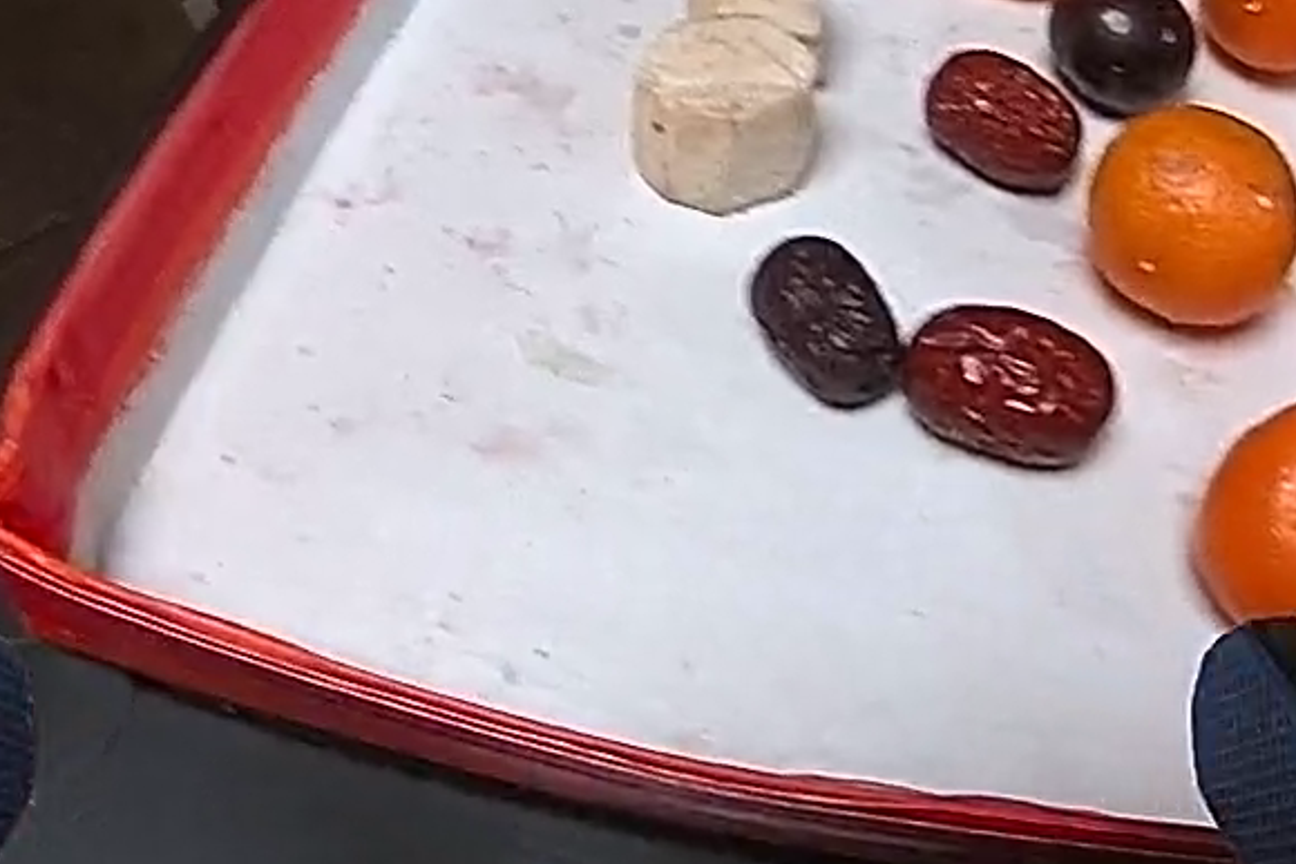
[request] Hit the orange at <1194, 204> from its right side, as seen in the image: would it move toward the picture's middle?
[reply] yes
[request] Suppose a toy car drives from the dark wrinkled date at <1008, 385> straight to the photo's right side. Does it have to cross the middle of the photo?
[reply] no
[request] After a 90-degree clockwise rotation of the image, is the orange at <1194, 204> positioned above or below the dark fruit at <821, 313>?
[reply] below
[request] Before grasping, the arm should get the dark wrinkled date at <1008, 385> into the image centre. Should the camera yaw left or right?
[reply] right
